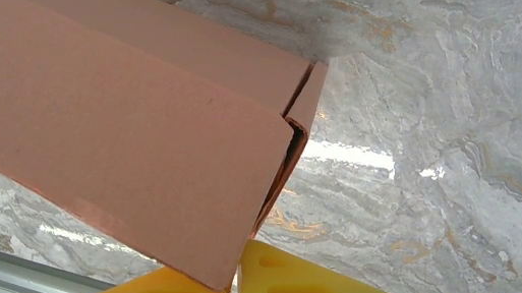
Distance from the jaw tips to the box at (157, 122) along the approach axis? Use a full sentence. -> Along the tool axis, the box sits beyond the tool tip by 1.2 cm.
Is the gripper pointing at the box tightly enough, meaning within 2 cm? (yes/no) -> no
